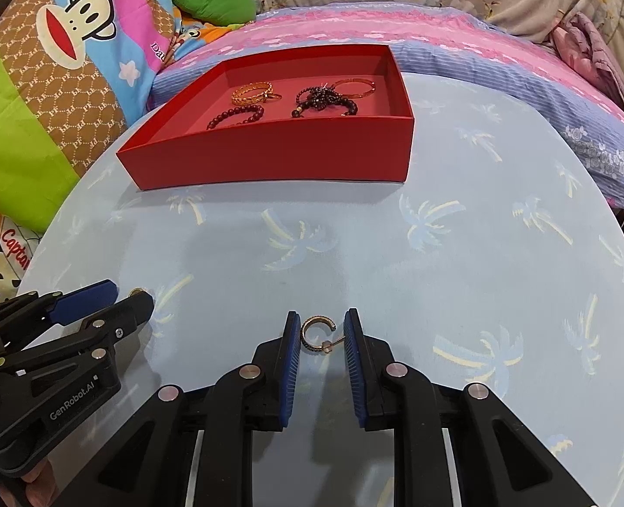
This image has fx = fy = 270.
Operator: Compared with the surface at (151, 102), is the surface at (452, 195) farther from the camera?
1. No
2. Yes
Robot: 1.
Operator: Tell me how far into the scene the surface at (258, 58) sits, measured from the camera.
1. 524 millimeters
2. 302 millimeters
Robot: 2.
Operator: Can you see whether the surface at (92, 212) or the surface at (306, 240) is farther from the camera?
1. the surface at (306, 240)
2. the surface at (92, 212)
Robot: 2.
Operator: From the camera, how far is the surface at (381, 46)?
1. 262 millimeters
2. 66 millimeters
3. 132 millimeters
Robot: 1.
